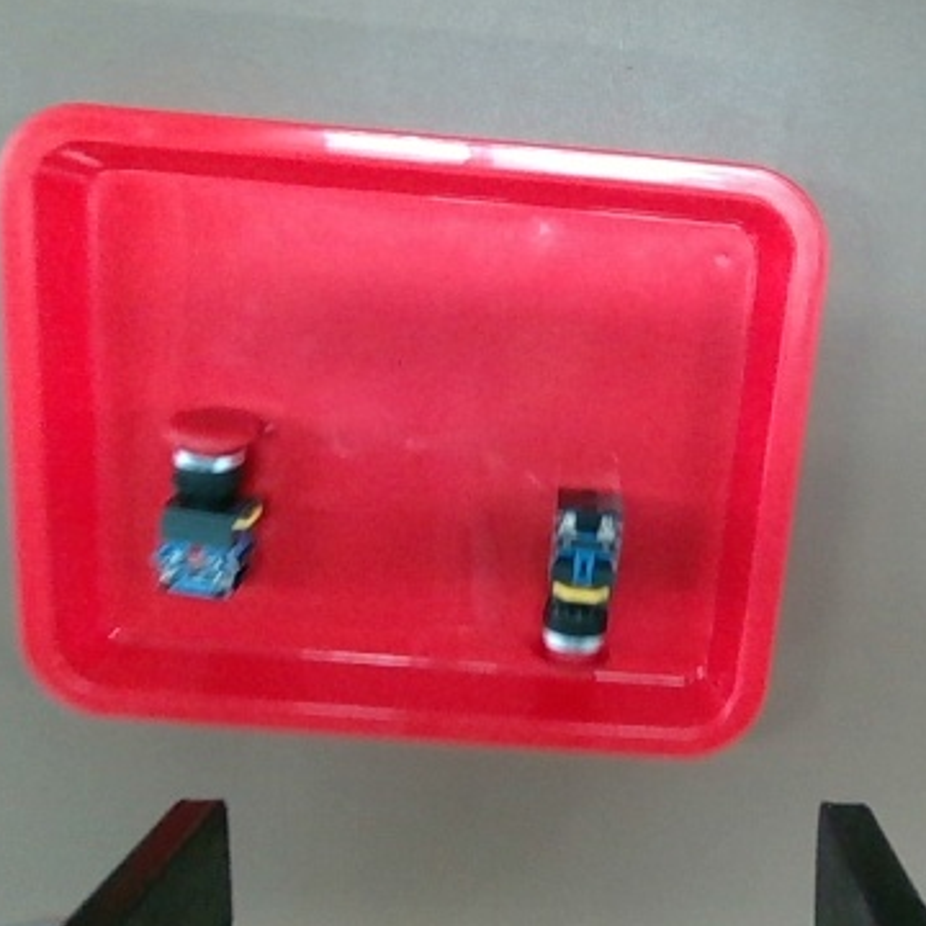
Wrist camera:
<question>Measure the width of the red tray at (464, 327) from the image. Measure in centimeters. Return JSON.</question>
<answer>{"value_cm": 33.0}</answer>
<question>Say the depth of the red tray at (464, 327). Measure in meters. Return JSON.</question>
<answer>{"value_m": 0.434}</answer>
